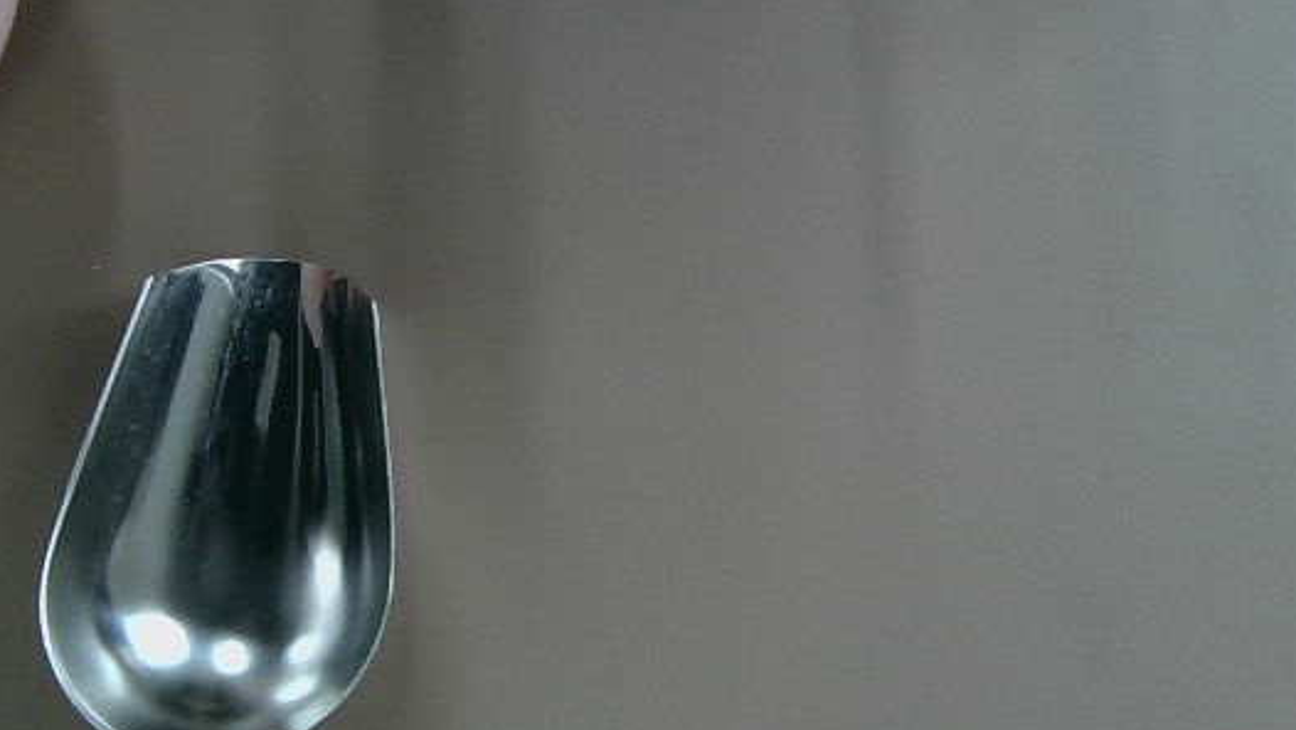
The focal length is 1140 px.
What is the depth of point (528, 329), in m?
0.364
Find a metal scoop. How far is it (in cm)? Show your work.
Location: (220, 553)
Endpoints: (46, 563), (365, 665)
Apparent size = √((365 - 46)² + (665 - 563)²) = 335 px
Actual size ≈ 9.4 cm
Depth = focal length · actual size / apparent size = 1140 · 9.4 / 335 = 32.0 cm
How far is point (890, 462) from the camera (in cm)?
36.5
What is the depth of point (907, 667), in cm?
36.3
